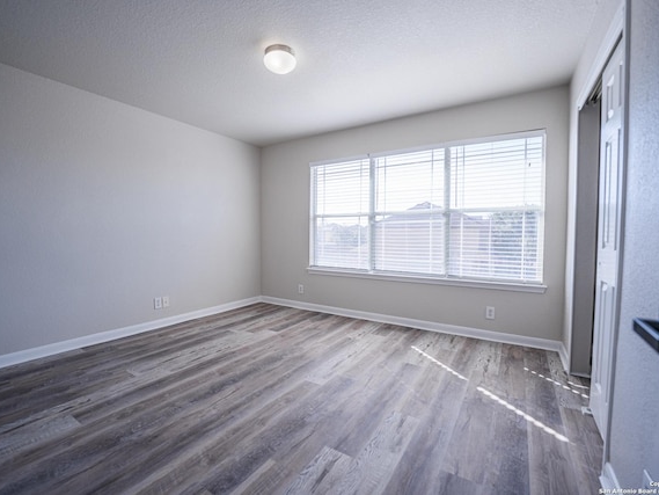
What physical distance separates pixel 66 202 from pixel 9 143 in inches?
24.0

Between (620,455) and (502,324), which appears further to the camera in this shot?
(502,324)

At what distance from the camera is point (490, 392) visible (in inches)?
85.5

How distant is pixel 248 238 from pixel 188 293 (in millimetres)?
1309

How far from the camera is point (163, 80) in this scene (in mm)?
2786

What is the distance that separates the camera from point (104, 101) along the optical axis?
123 inches

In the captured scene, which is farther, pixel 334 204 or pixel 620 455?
pixel 334 204

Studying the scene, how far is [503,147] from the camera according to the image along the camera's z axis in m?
3.14

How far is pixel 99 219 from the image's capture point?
3.12 metres

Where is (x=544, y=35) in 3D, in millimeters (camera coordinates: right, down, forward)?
(1577, -1552, 2164)

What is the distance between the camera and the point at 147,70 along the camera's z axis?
103 inches

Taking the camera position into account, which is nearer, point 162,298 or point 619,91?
point 619,91

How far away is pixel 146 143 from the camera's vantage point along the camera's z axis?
3.50m

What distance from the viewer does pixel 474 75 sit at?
272cm

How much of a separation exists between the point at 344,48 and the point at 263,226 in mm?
3231

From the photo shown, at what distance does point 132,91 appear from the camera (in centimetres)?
298

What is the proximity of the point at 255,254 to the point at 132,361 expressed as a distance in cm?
254

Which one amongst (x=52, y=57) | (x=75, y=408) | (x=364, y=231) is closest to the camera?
(x=75, y=408)

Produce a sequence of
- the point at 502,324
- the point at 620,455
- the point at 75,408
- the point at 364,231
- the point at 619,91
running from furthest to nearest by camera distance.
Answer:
1. the point at 364,231
2. the point at 502,324
3. the point at 75,408
4. the point at 619,91
5. the point at 620,455

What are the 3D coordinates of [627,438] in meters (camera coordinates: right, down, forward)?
(1.17, 0.76, 1.17)

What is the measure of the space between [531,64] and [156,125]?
398 cm

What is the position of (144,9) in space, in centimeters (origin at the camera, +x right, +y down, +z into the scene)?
(-122, -157, 193)

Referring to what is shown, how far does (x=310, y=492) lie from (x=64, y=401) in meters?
1.91
